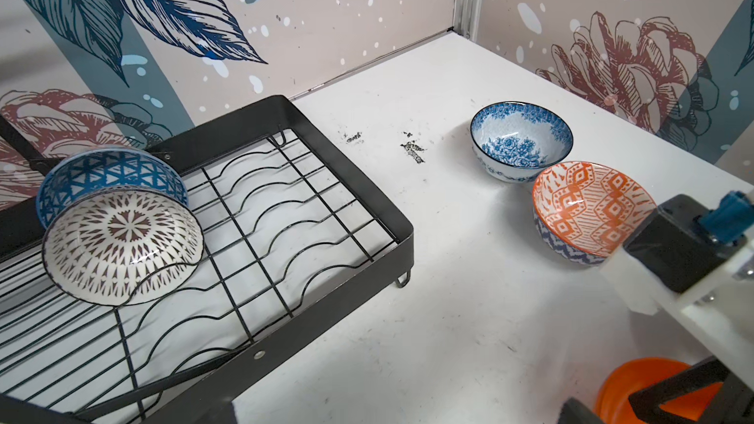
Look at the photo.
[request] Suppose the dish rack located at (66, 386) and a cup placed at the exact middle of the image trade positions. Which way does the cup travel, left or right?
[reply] left
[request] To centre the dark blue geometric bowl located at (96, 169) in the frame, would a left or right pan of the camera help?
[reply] left
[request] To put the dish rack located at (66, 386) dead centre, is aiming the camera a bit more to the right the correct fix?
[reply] no
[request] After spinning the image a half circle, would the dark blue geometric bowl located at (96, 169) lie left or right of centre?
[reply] right
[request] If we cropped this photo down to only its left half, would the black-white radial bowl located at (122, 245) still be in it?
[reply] yes
